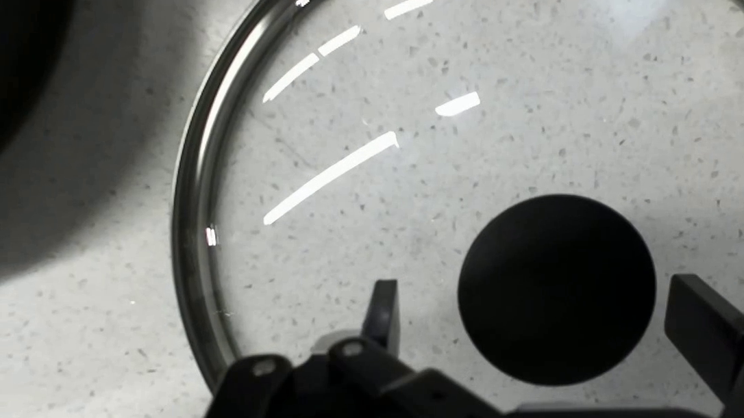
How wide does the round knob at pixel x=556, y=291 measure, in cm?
5.9 centimeters.
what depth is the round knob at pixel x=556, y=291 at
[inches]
6.0 inches.
